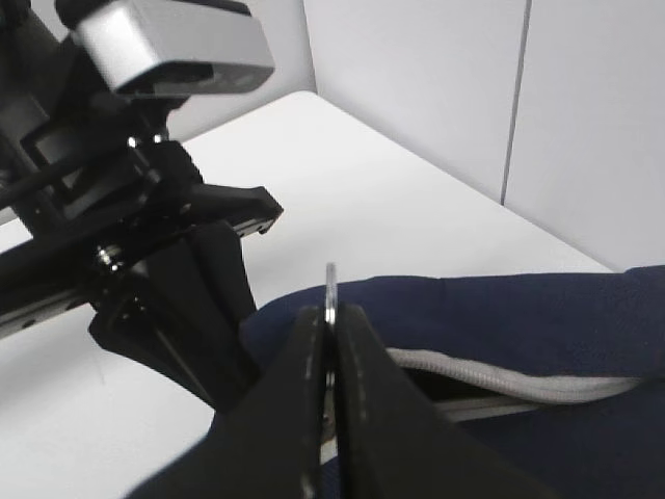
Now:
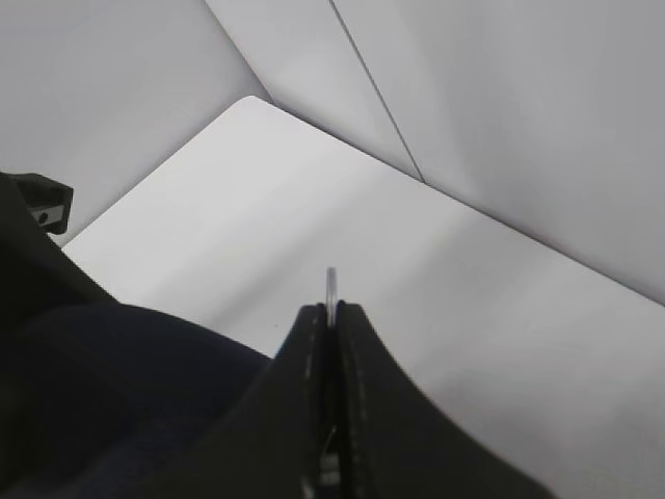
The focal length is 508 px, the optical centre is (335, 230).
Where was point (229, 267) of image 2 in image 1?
[329, 230]
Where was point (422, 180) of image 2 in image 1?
[500, 201]
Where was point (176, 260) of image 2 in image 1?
hidden
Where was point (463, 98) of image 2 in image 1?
[607, 157]
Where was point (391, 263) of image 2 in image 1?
[486, 252]
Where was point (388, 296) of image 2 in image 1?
[488, 274]
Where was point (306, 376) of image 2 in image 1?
on the gripper
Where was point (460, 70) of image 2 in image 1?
[620, 141]
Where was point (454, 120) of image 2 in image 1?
[583, 168]
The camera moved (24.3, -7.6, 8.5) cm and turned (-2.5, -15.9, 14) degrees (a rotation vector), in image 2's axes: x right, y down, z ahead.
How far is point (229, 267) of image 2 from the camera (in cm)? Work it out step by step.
Match in image 1: (329, 230)
Lens distortion: small
With the camera's turn undone = (329, 230) rotated by (2.5, 15.9, -14) degrees = (469, 191)
Parallax in x = 469 - 229 = 240 px
Pixels from centre = 469 - 335 = 134 px
Depth = (focal length · move right - pixels from centre · move ahead) / parallax = (508 · 24.3 - 134 · 8.5) / 240 = (12344.4 - 1139) / 240 = 11205.4 / 240 = 46.7 cm
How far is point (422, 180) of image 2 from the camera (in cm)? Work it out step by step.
Match in image 1: (500, 201)
Lens distortion: small
With the camera's turn undone = (500, 201) rotated by (2.5, 15.9, -14) degrees = (659, 109)
Parallax in x = 659 - 422 = 237 px
Pixels from centre = 659 - 335 = 324 px
Depth = (focal length · move right - pixels from centre · move ahead) / parallax = (508 · 24.3 - 324 · 8.5) / 237 = (12344.4 - 2754) / 237 = 9590.4 / 237 = 40.5 cm
